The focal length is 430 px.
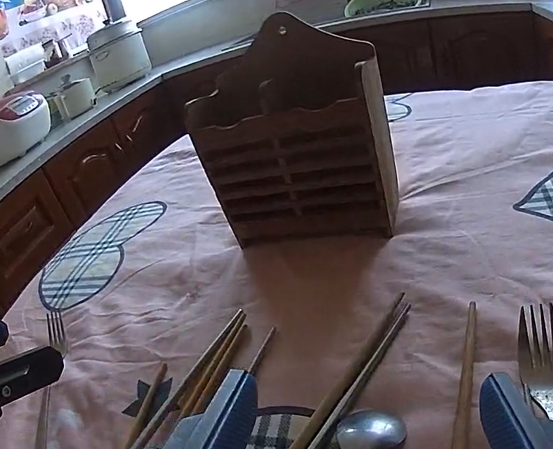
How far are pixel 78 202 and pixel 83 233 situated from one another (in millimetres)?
810

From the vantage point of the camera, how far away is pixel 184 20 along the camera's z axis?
2.136 meters

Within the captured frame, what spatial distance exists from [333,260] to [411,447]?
17.0 centimetres

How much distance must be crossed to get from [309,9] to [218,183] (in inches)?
70.76

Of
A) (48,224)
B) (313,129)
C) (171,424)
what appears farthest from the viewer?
(48,224)

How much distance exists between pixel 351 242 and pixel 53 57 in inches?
80.71

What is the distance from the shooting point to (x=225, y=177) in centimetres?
35.6

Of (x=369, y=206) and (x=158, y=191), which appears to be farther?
(x=158, y=191)

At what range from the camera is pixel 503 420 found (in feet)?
0.271

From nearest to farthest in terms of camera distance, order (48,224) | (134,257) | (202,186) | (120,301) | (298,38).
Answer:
(298,38) → (120,301) → (134,257) → (202,186) → (48,224)

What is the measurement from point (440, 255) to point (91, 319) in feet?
1.038

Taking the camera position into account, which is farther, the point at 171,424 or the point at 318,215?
the point at 318,215

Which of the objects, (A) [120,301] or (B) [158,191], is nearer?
(A) [120,301]

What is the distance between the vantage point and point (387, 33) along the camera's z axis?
132.5cm

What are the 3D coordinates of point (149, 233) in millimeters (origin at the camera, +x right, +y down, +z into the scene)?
(-150, 8, 482)

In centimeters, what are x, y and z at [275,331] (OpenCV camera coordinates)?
(-0.2, 7.3, 28.4)

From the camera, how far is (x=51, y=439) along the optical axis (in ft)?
0.874

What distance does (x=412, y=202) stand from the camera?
0.366 meters

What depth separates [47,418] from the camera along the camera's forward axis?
0.286 m

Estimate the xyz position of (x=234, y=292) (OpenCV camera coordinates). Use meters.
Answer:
(-0.035, 0.054, 0.338)

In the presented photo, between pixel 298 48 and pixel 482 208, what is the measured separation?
20.5 centimetres

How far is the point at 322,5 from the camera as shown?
71.43 inches

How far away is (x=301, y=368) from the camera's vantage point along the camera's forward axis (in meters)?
0.250
